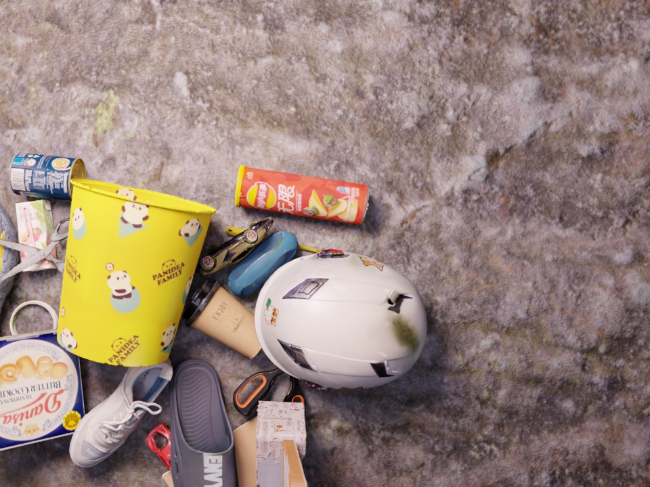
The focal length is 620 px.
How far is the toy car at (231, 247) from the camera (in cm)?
103.4
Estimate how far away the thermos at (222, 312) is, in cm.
104.0
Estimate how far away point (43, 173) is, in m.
1.033
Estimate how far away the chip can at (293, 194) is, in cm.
103.3
